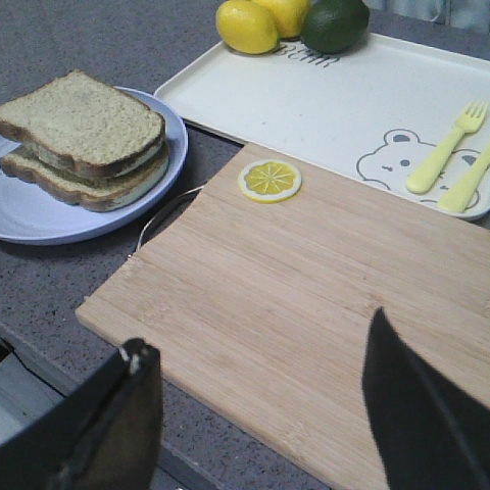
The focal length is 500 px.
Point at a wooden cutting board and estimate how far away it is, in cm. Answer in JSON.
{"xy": [255, 296], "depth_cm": 38.0}
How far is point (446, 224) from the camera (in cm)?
41.9
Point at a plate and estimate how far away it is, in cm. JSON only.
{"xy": [8, 208], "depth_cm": 47.3}
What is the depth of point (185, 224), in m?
0.433
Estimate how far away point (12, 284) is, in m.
0.419
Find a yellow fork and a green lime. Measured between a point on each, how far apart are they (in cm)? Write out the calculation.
Yellow fork: at (469, 121), depth: about 52.4 cm
Green lime: at (335, 25), depth: about 59.9 cm
Difference in the image plane: about 18.2 cm
Depth difference = 59.9 - 52.4 = 7.5 cm
Total distance = sqrt(difference in the image plane^2 + depth difference^2) = sqrt(18.2^2 + 7.5^2) = 19.7 cm
